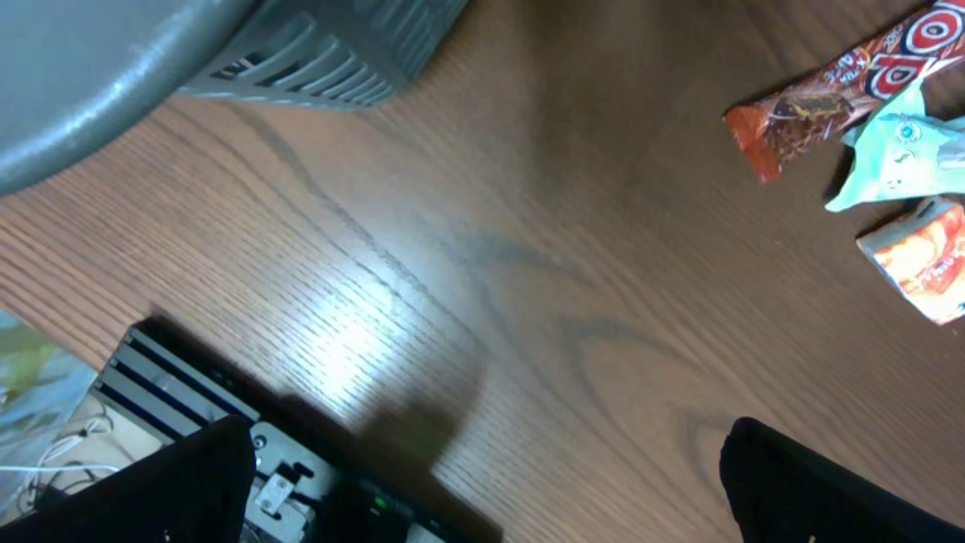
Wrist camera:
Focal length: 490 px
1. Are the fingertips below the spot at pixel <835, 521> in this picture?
No.
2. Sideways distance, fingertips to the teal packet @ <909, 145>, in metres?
Seen from the wrist camera, the teal packet @ <909, 145> is offset from the fingertips by 0.243 m right.
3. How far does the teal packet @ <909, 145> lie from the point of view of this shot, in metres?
The teal packet @ <909, 145> is at a depth of 0.278 m.
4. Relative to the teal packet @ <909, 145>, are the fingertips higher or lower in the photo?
The fingertips are lower in the photo.
